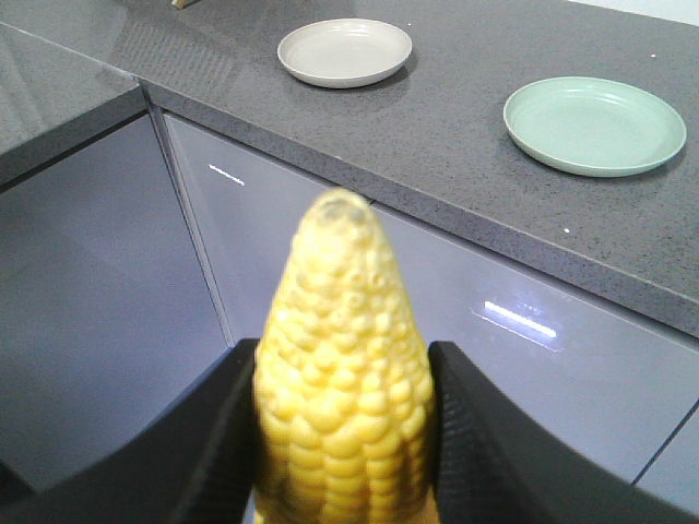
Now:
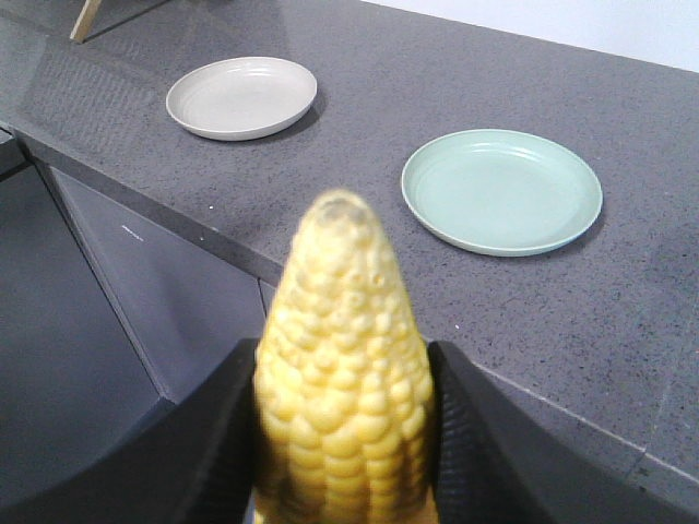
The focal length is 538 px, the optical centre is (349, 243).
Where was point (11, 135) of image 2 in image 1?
[137, 83]
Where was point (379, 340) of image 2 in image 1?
moved
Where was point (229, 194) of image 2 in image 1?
[345, 131]
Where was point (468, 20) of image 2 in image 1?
out of view
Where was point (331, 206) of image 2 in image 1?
moved
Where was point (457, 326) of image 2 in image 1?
[566, 230]
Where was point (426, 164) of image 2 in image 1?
[521, 105]
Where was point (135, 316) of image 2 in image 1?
[221, 261]
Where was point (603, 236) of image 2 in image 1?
[685, 164]
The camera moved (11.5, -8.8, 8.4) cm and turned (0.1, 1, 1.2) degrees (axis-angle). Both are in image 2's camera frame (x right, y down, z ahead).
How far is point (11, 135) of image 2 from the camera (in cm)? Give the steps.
Same point in image 1: (137, 83)
Lens distortion: small
With the camera's turn undone = (137, 83) rotated by (-0.1, -1, -1.2) degrees = (123, 87)
Parallax in x = 123 - 11 = 112 px
Pixels from centre = 123 - 349 = -226 px
Depth = (focal length × move right - pixels from centre × move ahead) / parallax = (538 × 11.5 - (-226) × 8.4) / 112 = (6187 - (-1898.4)) / 112 = 8085.4 / 112 = 72.2 cm
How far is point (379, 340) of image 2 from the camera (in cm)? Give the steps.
Same point in image 1: it moved, so can't triangulate
Depth by eye ≈ 9.4 cm
